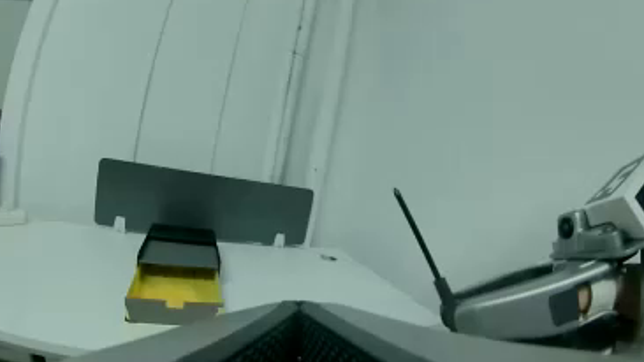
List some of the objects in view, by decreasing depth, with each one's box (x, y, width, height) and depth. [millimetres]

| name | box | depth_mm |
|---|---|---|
| dark gray desk divider | [95, 158, 218, 88] | 850 |
| black and yellow box | [125, 225, 98, 100] | 603 |

